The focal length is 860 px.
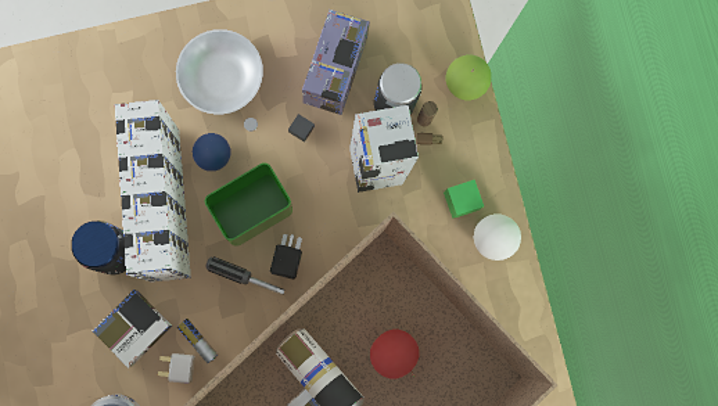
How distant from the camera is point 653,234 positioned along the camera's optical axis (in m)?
1.404

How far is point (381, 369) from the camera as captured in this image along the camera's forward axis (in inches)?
47.23

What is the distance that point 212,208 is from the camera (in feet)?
4.166

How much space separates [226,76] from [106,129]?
200 mm

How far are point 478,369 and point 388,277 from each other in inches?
7.28

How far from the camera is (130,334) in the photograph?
4.001ft

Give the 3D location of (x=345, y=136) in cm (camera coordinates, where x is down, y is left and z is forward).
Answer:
(-10.0, 2.0, 130.6)

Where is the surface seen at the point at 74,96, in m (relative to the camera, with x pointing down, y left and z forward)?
(-0.164, 0.436, 1.295)

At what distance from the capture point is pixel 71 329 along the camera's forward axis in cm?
124.4

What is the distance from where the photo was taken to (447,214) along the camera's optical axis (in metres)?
1.296

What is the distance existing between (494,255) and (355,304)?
0.694 feet

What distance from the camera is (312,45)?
4.344 ft

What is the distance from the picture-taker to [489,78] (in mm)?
1280

